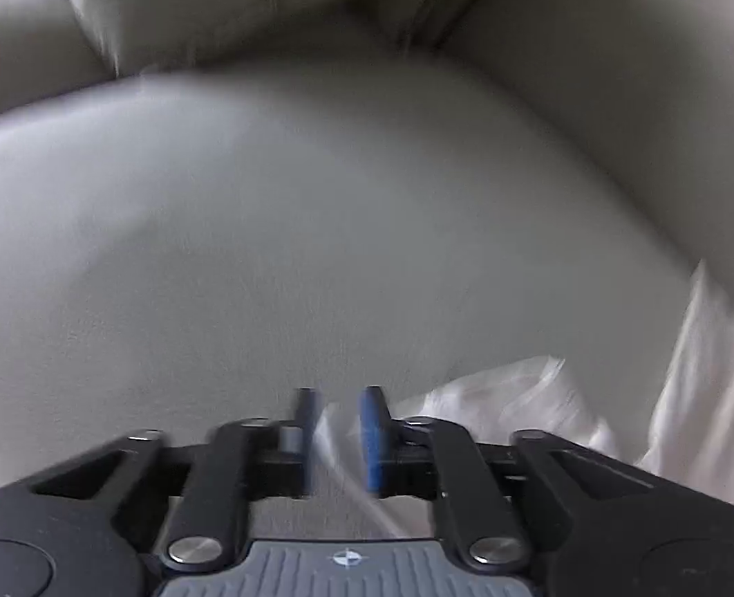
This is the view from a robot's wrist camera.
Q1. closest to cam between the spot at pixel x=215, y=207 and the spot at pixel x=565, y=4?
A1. spot at pixel x=215, y=207

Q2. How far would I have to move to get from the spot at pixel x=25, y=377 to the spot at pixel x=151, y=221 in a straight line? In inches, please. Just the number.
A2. 4

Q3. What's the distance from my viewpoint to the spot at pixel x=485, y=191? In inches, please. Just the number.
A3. 15

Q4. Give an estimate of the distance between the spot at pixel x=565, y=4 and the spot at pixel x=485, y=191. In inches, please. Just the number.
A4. 12

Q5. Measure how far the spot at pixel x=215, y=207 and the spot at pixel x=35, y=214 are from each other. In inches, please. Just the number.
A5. 4

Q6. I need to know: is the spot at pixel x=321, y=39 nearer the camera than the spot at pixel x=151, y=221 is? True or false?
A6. False

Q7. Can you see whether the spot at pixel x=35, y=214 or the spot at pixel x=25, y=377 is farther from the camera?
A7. spot at pixel x=35, y=214

